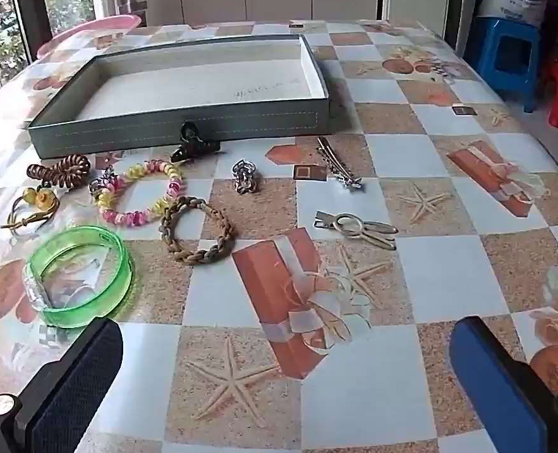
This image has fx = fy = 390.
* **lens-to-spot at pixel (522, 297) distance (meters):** 0.20
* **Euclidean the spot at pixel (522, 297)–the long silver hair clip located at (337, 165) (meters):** 0.17
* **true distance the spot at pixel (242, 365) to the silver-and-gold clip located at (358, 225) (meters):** 0.12
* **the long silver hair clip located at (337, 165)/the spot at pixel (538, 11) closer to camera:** long silver hair clip located at (337, 165)
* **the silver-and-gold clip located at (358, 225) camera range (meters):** 0.26
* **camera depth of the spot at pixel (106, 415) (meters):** 0.16
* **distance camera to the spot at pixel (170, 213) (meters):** 0.26
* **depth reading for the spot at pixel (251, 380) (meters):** 0.18
